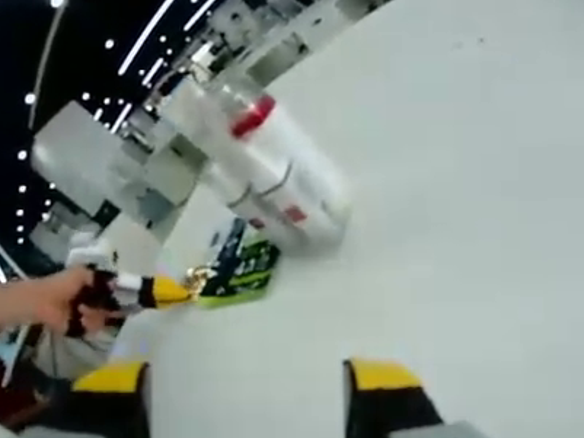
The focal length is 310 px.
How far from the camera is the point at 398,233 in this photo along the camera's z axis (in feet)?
0.732

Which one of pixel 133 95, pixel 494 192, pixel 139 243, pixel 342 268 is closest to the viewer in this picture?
pixel 494 192

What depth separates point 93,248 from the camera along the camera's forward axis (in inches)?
14.35

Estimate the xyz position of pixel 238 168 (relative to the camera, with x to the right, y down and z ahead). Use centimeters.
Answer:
(-4.4, -4.3, 24.8)

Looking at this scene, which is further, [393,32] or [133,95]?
[133,95]

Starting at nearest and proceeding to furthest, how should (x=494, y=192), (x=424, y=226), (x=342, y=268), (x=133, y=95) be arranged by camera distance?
(x=494, y=192) → (x=424, y=226) → (x=342, y=268) → (x=133, y=95)

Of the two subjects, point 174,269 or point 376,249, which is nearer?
point 376,249

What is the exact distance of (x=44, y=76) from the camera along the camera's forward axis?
241.8cm

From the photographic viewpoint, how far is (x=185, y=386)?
0.881ft

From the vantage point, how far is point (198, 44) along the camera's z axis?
15.313ft

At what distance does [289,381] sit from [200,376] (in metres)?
0.118

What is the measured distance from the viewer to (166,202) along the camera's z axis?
12.751 ft

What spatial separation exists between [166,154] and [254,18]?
3.031m

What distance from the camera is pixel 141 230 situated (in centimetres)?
199.7

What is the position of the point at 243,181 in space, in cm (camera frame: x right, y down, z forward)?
(-4.0, -3.2, 25.5)

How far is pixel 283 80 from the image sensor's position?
88.0 centimetres

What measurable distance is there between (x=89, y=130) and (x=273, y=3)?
3.559 m

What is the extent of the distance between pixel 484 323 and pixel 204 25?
5.877 m

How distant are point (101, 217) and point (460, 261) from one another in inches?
197.35

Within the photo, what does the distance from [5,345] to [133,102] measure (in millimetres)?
4971

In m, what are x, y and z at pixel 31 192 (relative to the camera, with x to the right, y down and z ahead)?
(-4.295, -0.494, 3.693)

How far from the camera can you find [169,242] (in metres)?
0.629
